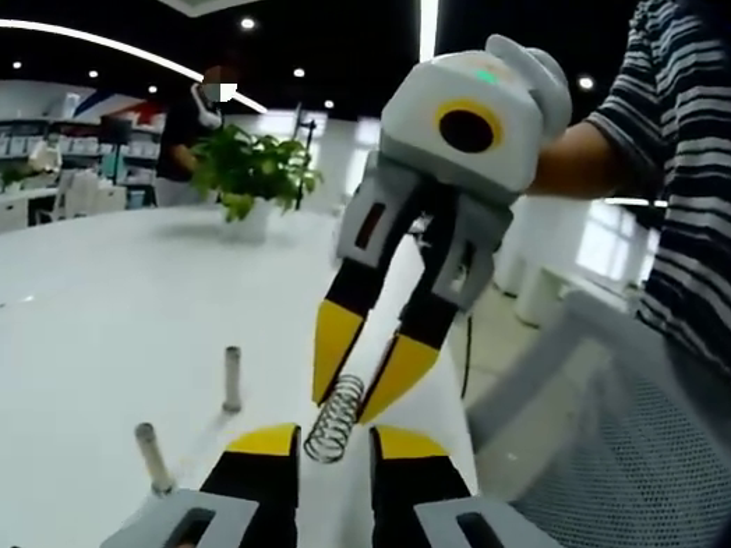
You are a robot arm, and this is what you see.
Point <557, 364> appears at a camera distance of 0.221 m.
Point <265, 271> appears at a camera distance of 0.565 m.
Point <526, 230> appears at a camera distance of 4.123 m.
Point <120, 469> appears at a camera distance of 0.107 m.
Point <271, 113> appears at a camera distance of 4.478 m.
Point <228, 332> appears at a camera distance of 0.312 m.
